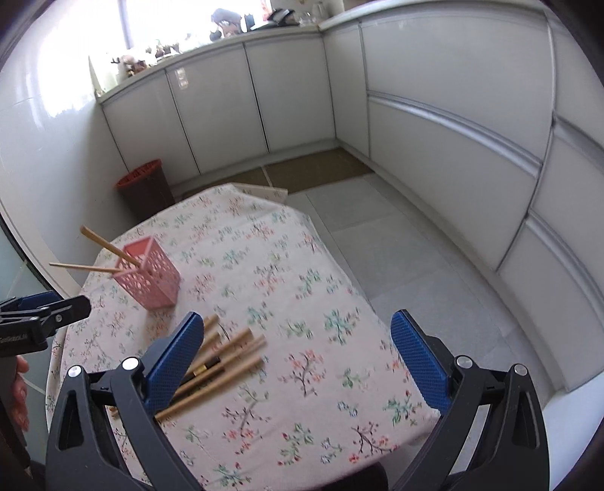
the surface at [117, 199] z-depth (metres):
0.878
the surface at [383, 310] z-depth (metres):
0.562
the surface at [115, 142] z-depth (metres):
0.866
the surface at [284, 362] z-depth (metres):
0.257
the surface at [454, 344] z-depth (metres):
0.447
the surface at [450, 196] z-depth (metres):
0.573
